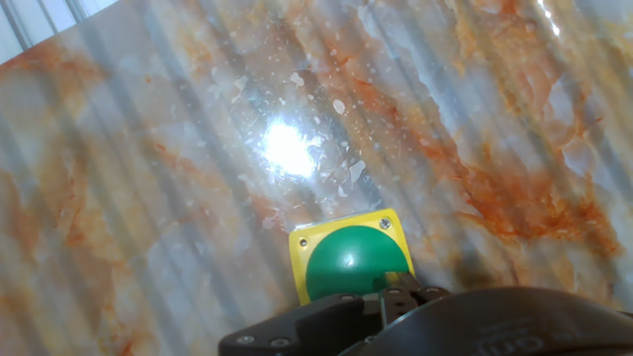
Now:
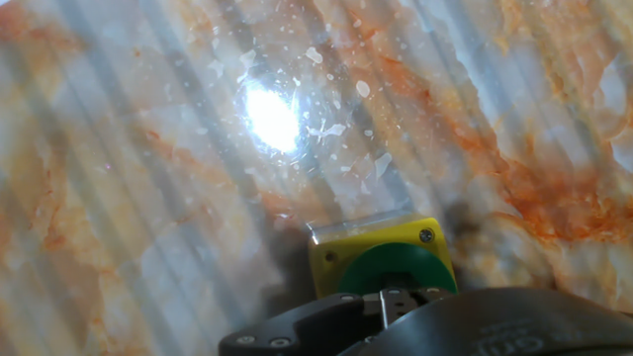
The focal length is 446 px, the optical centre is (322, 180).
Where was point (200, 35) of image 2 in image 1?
[201, 64]
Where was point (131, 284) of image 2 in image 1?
[138, 275]
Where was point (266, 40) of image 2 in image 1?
[256, 67]
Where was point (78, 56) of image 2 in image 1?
[100, 83]
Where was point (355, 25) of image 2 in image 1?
[331, 54]
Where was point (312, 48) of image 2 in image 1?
[295, 74]
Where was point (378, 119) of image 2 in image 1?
[352, 132]
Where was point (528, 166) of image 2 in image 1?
[486, 171]
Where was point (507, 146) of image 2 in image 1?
[467, 154]
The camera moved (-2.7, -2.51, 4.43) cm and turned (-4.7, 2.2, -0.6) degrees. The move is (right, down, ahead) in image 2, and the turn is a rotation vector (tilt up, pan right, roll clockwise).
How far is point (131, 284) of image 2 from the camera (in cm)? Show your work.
Match in image 1: (138, 275)
Lens distortion: small
Without the rotation = (138, 275) rotated by (4.7, -2.2, 0.6) degrees = (120, 237)
Shift in y = 237 − 284 = -47 px
Pixels from centre = 237 − 180 = 57 px
Depth = (focal length × move down − pixels from centre × move ahead) / shift = (446 × (-2.51) − 57 × 4.43) / (-47) = (-1119.46 − 252.51) / (-47) = -1371.97 / (-47) = 29.2 cm
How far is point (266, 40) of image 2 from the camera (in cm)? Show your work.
Match in image 1: (256, 67)
Lens distortion: small
Without the rotation = (256, 67) rotated by (4.7, -2.2, 0.6) degrees = (238, 25)
Shift in x = 238 − 266 = -28 px
Pixels from centre = 238 − 322 = -84 px
Depth = (focal length × move right − pixels from centre × move ahead) / shift = (446 × (-2.7) − (-84) × 4.43) / (-28) = (-1204.2 − (-372.12)) / (-28) = -832.08 / (-28) = 29.7 cm
